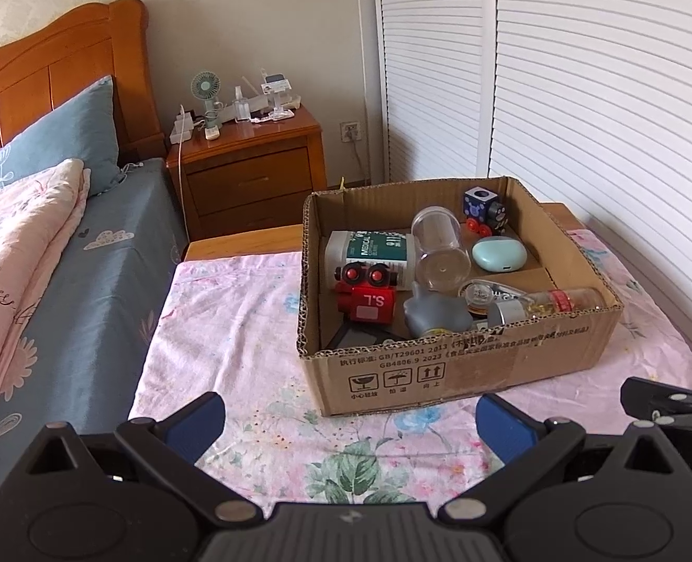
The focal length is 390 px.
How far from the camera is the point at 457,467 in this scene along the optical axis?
252 millimetres

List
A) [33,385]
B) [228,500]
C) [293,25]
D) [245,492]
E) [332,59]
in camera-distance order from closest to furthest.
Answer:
[228,500] < [245,492] < [33,385] < [293,25] < [332,59]

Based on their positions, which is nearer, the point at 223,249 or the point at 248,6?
the point at 223,249

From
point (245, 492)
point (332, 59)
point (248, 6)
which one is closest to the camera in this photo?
point (245, 492)

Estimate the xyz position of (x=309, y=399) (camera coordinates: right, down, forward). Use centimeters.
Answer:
(-3.1, 9.9, 31.4)

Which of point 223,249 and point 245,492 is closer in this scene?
point 245,492

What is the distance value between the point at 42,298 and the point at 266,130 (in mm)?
792

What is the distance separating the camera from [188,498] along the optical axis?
0.196 ft

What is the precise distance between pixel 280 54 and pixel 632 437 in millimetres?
1548

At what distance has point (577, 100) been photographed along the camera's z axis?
52.1 centimetres

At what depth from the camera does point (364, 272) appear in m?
0.331

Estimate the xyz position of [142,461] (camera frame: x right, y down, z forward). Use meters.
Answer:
(-0.045, 0.038, 0.069)

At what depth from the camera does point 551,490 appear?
5.7cm

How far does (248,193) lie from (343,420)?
1.017 m

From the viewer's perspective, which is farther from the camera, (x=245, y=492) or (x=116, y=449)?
(x=245, y=492)

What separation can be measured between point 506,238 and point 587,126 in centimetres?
32.7

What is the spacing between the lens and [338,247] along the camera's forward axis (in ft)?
1.194

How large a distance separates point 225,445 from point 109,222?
78.7 cm

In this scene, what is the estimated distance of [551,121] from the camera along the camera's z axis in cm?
59.9

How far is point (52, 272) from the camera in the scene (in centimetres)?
68.0

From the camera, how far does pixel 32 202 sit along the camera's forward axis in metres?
0.754

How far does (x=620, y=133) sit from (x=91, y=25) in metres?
1.495

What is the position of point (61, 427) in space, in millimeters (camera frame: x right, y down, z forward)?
(-72, 35, 73)
